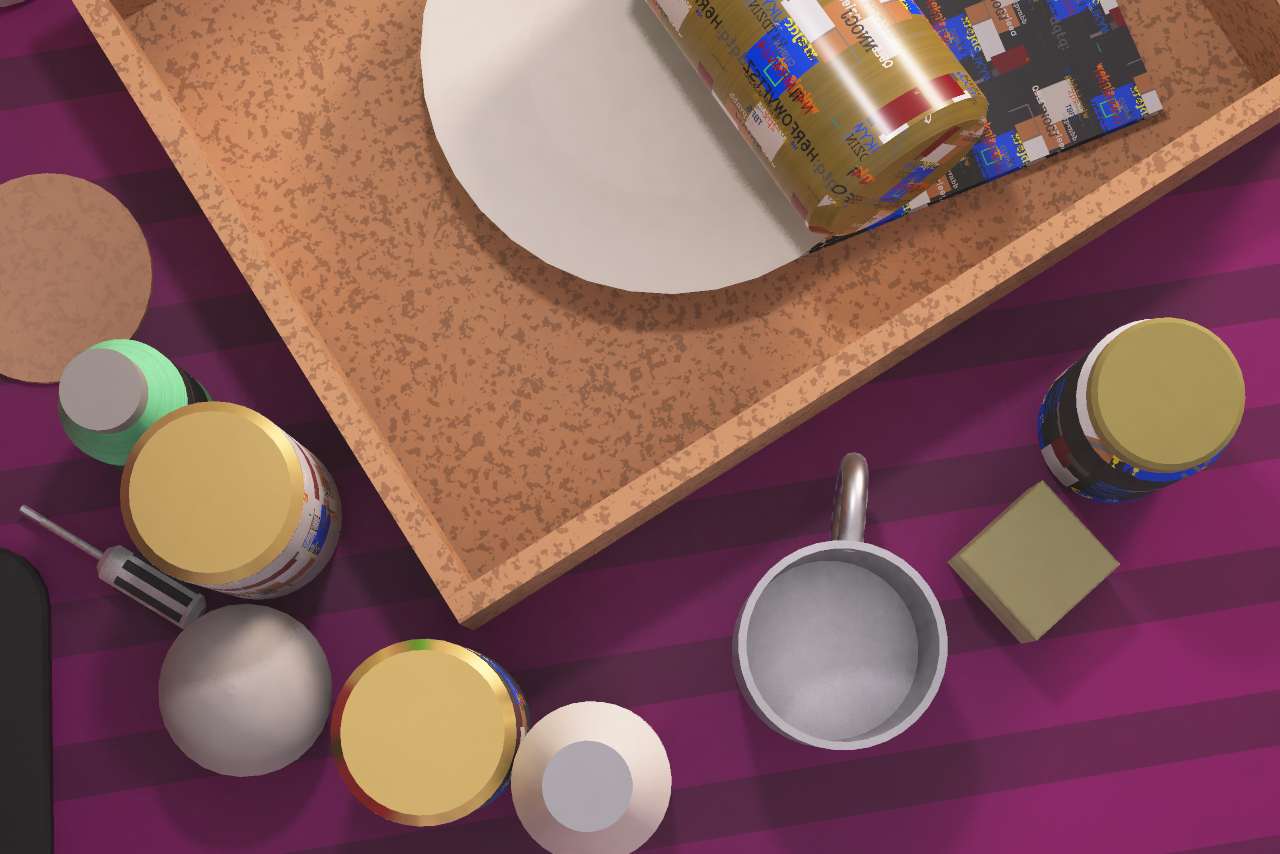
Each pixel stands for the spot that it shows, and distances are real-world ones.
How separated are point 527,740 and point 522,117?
269mm

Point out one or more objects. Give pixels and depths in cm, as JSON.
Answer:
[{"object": "ball", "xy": [245, 690], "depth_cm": 96.4}, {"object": "bottle", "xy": [120, 397], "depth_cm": 93.1}]

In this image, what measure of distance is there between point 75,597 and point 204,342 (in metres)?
0.115

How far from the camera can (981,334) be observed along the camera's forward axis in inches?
41.16

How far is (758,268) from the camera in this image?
101.5 centimetres

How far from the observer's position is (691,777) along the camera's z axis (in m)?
1.026

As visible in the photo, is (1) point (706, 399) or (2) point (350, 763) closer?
(2) point (350, 763)

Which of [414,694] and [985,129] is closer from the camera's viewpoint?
[414,694]

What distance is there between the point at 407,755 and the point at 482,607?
7.5cm

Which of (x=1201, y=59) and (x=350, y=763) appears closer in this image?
(x=350, y=763)

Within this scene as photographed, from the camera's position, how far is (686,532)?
1037 mm

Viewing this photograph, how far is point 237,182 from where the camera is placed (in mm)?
1051

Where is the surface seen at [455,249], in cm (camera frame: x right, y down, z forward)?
(-7.5, -7.2, 104.7)

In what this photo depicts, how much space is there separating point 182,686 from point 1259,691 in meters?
0.424

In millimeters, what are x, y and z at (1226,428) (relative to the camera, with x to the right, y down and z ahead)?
(209, 1, 919)

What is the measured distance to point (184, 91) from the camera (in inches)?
41.54

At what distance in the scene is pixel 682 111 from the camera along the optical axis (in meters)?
1.038

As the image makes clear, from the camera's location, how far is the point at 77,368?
3.057 feet
